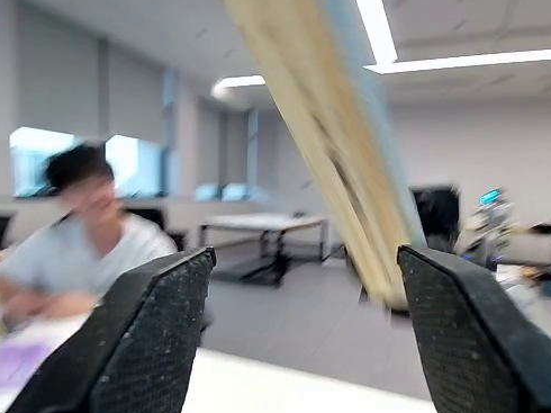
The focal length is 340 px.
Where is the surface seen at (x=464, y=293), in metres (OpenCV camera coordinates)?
(0.036, 0.016, 0.062)

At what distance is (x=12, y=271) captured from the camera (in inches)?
38.18

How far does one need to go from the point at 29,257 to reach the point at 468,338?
1.170 meters

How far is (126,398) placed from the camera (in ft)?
0.185

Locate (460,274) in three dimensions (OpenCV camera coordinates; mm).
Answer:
(38, 14, 67)

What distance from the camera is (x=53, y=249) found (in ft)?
3.215

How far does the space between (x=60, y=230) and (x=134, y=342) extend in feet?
3.621

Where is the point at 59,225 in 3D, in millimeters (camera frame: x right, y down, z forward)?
(-614, 57, 1006)

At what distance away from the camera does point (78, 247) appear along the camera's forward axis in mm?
983

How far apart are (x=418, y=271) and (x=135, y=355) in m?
0.065

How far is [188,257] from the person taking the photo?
0.288 feet

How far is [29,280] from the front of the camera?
965 millimetres

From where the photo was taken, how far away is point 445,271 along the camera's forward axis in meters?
0.069

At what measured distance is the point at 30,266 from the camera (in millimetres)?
971

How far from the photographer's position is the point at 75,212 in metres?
0.959
